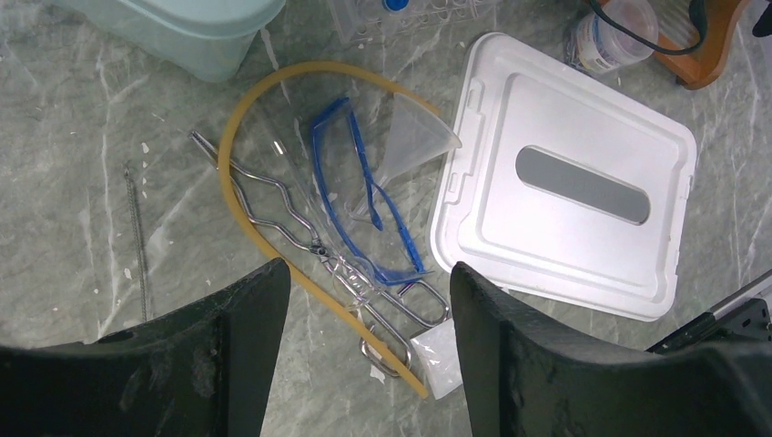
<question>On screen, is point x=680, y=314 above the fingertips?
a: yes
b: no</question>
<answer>b</answer>
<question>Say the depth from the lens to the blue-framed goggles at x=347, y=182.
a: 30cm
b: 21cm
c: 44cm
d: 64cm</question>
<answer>a</answer>
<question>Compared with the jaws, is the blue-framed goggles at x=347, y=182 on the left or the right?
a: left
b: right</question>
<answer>a</answer>
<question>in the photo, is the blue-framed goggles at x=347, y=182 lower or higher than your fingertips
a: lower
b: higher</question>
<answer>b</answer>
